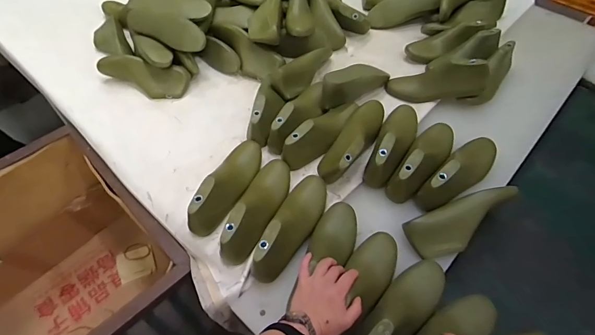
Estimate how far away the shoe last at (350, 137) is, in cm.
78.4
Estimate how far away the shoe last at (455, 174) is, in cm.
75.9
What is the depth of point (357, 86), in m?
0.844
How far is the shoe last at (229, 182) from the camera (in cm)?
73.3
